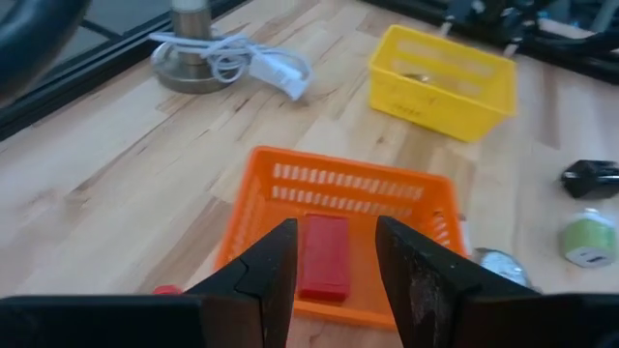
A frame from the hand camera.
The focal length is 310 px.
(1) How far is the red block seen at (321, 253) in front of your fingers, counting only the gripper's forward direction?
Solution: 10.2 cm
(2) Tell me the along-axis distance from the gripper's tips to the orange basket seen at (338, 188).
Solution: 14.1 cm
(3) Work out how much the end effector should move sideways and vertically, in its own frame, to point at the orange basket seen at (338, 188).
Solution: Right 1.2 cm and down 4.1 cm
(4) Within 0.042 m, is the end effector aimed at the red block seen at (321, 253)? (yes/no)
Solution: No
